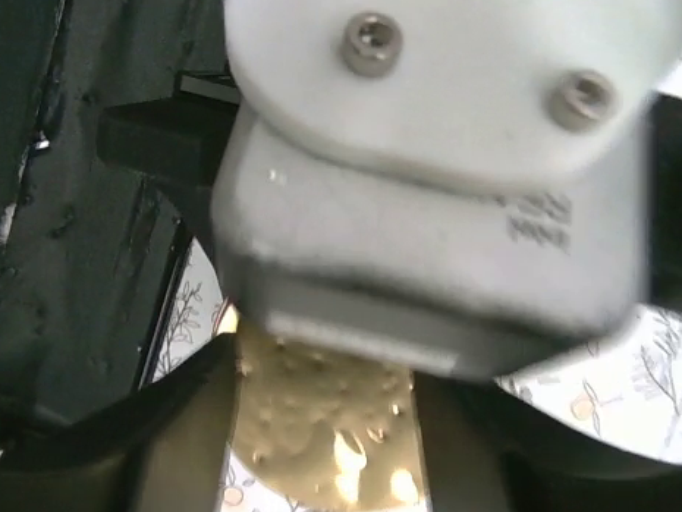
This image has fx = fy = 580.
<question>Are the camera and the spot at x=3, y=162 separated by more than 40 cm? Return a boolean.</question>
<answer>false</answer>
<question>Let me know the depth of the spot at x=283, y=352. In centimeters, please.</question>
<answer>15.8</answer>
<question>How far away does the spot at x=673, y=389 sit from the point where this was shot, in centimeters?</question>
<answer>23.0</answer>
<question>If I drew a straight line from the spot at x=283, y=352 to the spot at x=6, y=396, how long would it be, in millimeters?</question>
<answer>146</answer>
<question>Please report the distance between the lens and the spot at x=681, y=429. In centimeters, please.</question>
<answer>23.3</answer>
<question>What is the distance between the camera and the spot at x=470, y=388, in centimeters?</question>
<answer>10.3</answer>
